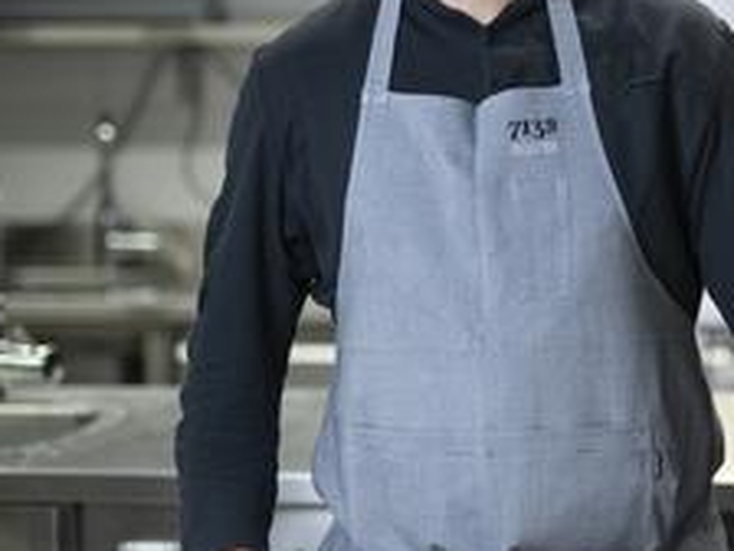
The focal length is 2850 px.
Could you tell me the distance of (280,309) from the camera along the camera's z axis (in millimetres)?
3469

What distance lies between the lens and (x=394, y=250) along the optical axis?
3288 mm

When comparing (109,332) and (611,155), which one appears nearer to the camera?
(611,155)

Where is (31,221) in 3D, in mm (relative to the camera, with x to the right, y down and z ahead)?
(-850, -137, 7283)

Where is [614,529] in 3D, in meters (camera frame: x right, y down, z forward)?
(0.28, 0.29, 3.24)

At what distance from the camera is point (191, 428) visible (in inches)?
136

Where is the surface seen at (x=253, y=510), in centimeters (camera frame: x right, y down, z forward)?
(-13, 28, 342)

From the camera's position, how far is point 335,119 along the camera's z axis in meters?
3.40

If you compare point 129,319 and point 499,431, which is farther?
point 129,319

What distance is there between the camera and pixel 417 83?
11.1 ft

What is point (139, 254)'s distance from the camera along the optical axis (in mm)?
7018

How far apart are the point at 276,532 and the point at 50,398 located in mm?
803

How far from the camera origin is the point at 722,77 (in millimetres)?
3360

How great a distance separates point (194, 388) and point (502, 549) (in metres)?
0.46

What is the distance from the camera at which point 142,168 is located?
23.9 feet

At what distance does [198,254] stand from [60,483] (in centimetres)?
272

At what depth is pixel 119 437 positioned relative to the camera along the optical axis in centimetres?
474

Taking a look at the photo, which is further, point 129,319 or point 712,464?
point 129,319

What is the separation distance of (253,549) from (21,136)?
13.3ft

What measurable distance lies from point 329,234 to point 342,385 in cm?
19

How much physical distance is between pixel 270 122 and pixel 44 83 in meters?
3.97
